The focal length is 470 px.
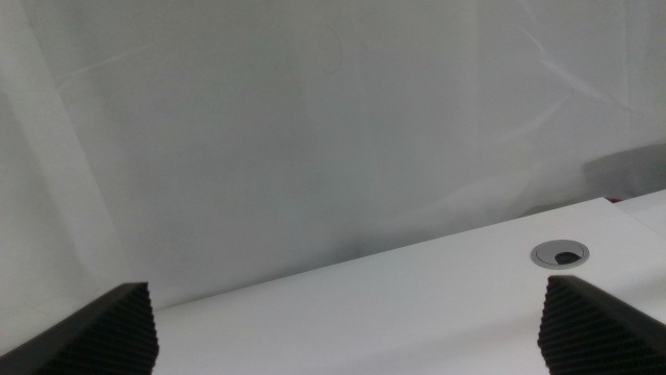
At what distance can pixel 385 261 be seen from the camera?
585mm

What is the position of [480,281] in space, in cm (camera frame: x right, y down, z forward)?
(16.3, 9.7, 49.7)

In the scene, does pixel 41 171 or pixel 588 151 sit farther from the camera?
pixel 588 151

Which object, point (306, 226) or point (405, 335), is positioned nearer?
point (405, 335)

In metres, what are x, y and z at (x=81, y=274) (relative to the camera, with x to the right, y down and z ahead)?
(-0.312, 0.108, 0.603)

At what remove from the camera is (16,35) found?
1.657 feet

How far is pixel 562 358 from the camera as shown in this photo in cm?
11.0

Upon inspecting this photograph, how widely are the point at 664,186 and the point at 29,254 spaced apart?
855 millimetres

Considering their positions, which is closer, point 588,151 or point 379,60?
point 379,60

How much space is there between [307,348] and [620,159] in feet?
1.631

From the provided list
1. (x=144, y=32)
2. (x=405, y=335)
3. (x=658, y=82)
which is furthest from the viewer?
(x=658, y=82)

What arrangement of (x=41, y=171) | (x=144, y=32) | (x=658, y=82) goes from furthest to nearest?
(x=658, y=82) > (x=41, y=171) > (x=144, y=32)

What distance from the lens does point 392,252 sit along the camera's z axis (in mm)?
604

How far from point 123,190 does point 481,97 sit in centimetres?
45.6

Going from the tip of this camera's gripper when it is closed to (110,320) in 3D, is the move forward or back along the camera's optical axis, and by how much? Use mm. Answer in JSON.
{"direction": "back", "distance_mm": 19}

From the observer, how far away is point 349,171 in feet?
1.964

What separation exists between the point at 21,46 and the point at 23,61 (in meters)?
0.016

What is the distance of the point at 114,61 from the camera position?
525mm

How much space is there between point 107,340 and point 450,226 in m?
0.585

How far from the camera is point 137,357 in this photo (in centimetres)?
11.1

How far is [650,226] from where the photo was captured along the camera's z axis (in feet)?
1.730

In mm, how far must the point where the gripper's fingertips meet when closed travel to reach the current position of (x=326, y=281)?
467

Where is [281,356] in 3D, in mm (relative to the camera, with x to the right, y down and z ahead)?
(-44, 166, 469)

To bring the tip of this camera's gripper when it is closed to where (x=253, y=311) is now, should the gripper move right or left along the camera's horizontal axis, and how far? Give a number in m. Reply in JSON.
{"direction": "left", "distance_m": 0.094}

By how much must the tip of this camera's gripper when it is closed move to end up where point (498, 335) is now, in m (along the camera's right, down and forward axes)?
(0.145, 0.097, 0.298)

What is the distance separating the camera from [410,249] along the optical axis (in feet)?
1.962

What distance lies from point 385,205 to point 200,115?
0.853ft
